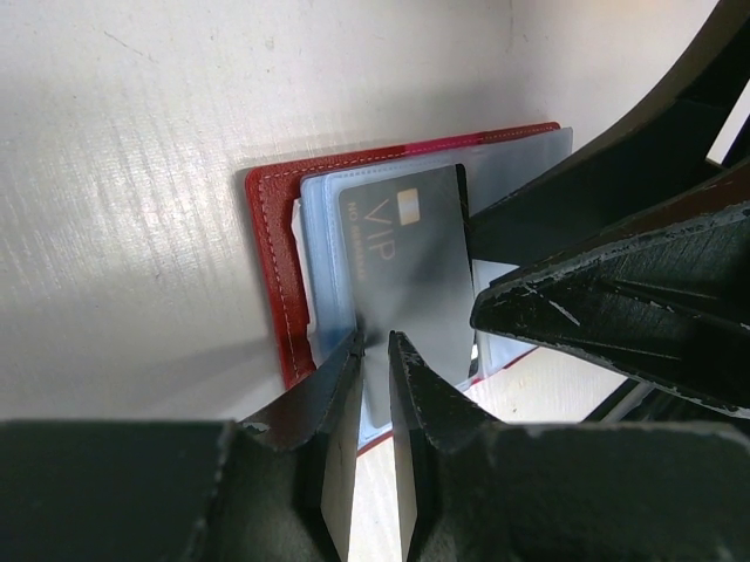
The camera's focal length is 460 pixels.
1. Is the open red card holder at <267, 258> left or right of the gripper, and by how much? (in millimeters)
30 millimeters left
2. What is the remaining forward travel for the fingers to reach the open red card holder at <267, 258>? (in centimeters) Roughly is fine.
~1 centimeter
